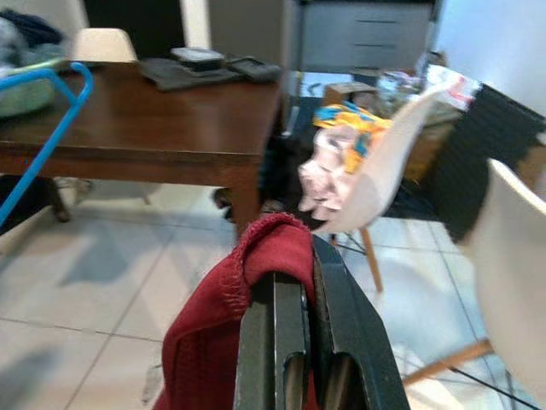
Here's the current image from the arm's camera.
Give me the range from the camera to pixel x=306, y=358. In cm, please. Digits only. 6.6
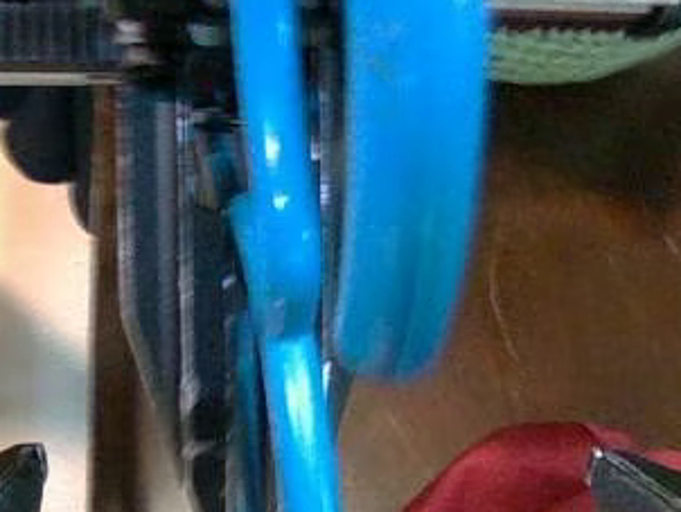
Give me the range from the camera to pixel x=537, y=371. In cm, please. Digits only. 31.5
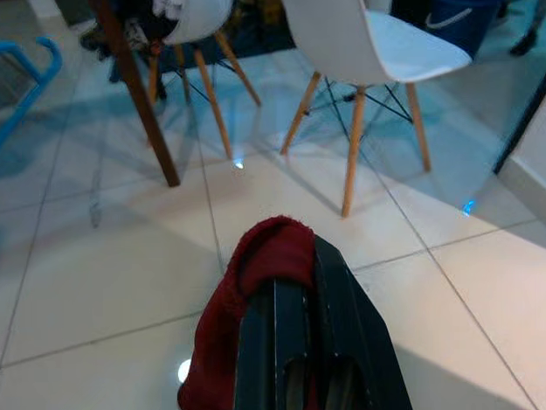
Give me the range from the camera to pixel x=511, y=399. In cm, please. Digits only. 75.1
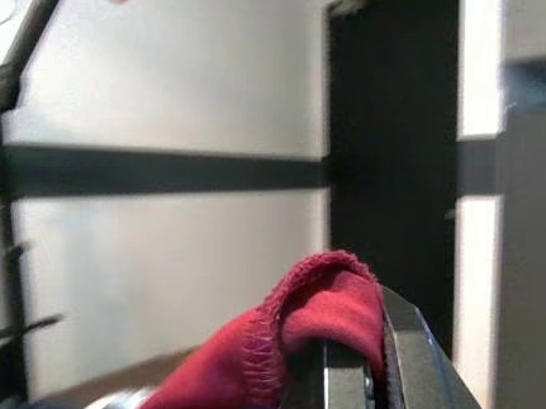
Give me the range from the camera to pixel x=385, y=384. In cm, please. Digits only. 7.9
